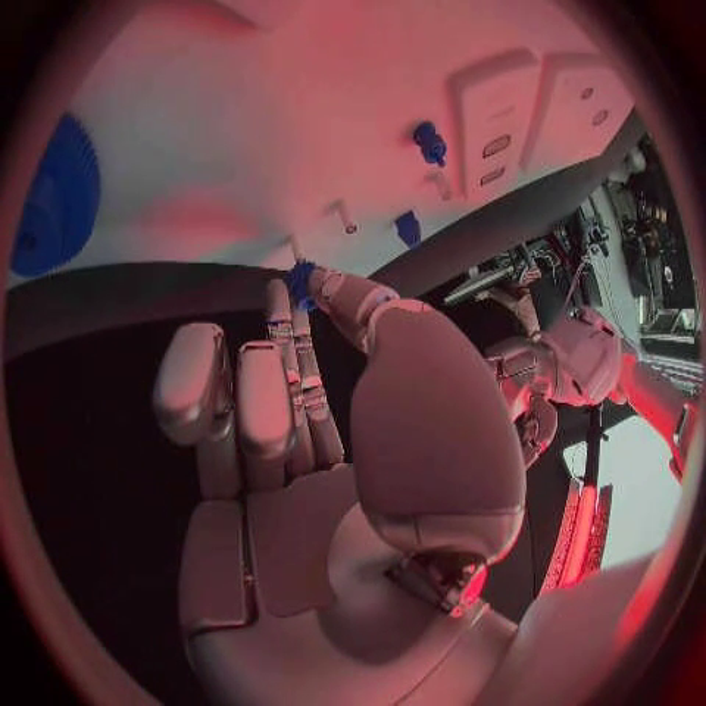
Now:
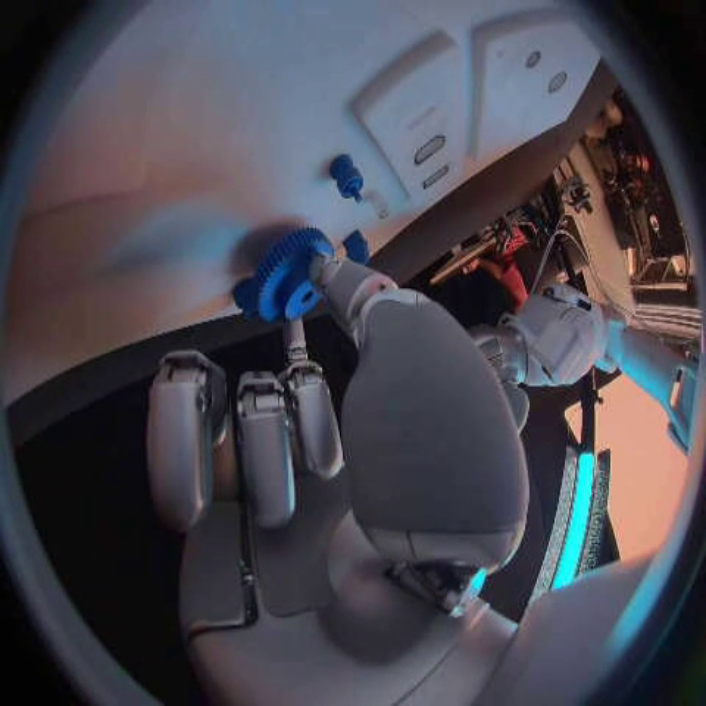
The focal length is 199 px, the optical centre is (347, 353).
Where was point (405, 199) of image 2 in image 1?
[463, 190]
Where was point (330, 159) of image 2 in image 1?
[416, 124]
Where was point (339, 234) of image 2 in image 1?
[396, 209]
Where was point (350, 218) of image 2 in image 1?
[412, 195]
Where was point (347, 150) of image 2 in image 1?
[435, 121]
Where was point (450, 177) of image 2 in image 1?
[502, 181]
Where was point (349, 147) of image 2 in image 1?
[437, 119]
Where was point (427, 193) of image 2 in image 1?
[481, 191]
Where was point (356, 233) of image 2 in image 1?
[410, 213]
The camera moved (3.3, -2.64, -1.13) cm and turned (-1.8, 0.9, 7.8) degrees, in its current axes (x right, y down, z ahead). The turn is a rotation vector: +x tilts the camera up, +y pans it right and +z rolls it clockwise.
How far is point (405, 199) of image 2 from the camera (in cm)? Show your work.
In image 1: (463, 190)
Lens distortion: too large to triangulate
Depth by eye ≈ 15.5 cm
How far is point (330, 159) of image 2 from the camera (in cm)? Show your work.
In image 1: (416, 124)
Lens distortion: too large to triangulate
Depth by eye ≈ 8.3 cm
